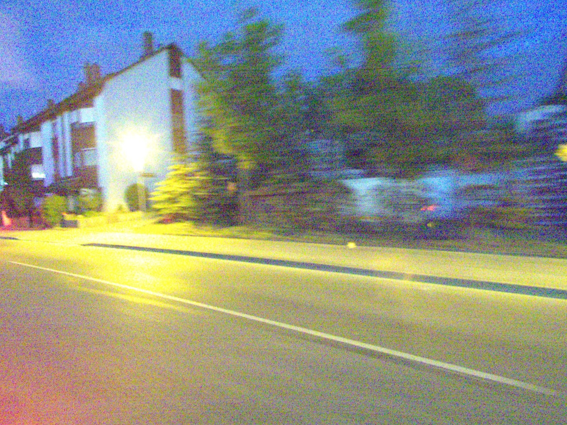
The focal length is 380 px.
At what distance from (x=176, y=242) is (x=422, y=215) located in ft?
28.5

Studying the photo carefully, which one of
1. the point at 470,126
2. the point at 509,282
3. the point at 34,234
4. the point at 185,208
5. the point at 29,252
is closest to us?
the point at 509,282

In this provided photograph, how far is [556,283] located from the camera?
6.36 metres

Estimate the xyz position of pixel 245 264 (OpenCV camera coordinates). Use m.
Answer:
(-0.99, 1.29, 9.83)

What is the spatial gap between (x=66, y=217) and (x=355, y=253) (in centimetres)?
2010

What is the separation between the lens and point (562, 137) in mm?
17374

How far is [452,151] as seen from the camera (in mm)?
8858

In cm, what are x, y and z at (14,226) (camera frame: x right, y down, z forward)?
(-1980, 99, 2715)

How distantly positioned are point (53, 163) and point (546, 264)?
31.9 m

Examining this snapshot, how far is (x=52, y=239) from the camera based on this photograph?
1885 cm

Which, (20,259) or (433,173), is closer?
(433,173)

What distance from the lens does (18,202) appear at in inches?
987

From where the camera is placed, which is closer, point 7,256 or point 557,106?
point 7,256

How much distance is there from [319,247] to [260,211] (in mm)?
5556

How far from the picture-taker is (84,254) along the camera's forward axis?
42.0ft

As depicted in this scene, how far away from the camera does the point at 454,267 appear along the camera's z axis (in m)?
7.75

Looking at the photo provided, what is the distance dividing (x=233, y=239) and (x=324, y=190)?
3.72 meters

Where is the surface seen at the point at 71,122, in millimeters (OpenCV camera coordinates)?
(-14661, -6059, 25567)

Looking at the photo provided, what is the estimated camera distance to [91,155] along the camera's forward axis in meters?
27.5

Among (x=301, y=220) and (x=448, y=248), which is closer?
(x=448, y=248)

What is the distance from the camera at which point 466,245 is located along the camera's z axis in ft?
30.4

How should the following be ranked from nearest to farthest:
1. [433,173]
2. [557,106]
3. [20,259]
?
[433,173] < [20,259] < [557,106]

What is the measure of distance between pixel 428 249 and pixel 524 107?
3670 mm
